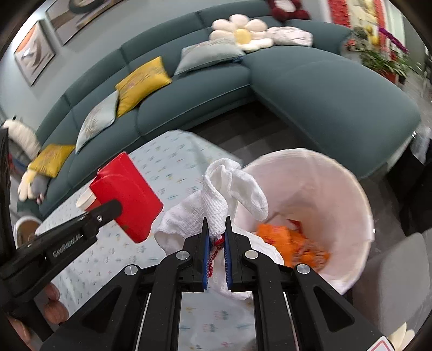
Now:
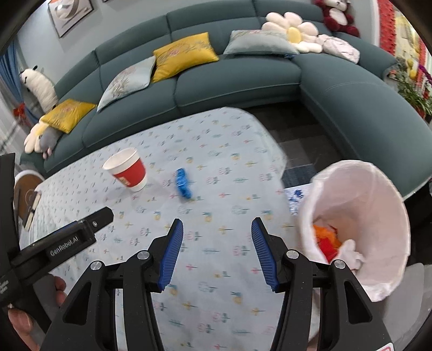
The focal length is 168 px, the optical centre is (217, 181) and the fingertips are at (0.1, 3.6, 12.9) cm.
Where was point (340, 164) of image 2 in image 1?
[261, 159]
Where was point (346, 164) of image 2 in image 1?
[268, 158]
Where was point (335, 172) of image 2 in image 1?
[258, 168]
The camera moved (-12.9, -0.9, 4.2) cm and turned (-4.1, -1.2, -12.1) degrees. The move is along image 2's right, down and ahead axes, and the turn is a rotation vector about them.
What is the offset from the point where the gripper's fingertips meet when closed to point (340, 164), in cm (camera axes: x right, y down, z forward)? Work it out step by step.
Same point in image 1: (261, 159)
Lens distortion: too large to triangulate
Estimated depth ≈ 23.8 cm
Right of the camera ≈ 21.9 cm
Down from the camera ≈ -3.2 cm
From the fingertips = (right, down, depth) − fingertips = (21.9, -3.2, 23.8) − (0.1, 3.6, 12.9) = (21.8, -6.8, 10.9) cm
Between the fingers? no
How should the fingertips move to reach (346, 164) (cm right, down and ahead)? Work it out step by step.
Same point in image 1: (268, 158)
Lens distortion: too large to triangulate
Estimated depth ≈ 23.6 cm
Right of the camera ≈ 23.3 cm
Down from the camera ≈ -3.2 cm
From the fingertips = (right, down, depth) − fingertips = (23.3, -3.2, 23.6) − (0.1, 3.6, 12.9) = (23.2, -6.8, 10.7) cm
Between the fingers? no
